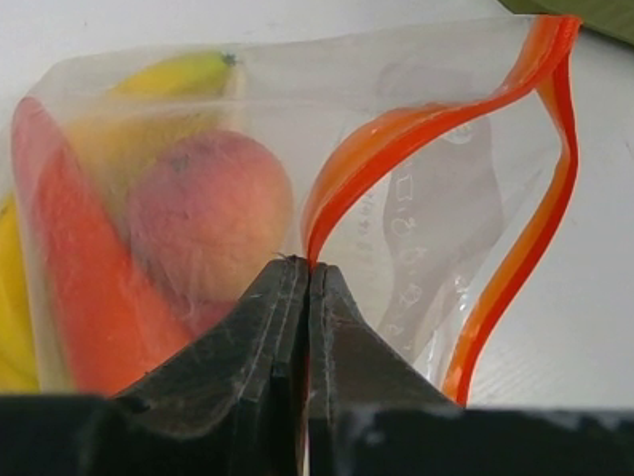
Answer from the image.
is the point at (435, 393) behind the point at (505, 2) depth-wise
True or false? Answer: false
Are the camera and the point at (625, 200) separated by more than 1.2 meters? True or false? Answer: false
how far the point at (606, 99) from the point at (625, 200) Answer: 0.084 meters
Compare the depth of the point at (67, 37) and the point at (606, 99). Which is farther? Answer: the point at (606, 99)
is the point at (558, 285) closer than 1 meter to the camera
True or false? Answer: true
Tell me the distance between the point at (95, 50) and the point at (558, 285). Answer: 0.330 meters
The point at (95, 50): less than 0.18 meters from camera? True or false? Answer: false
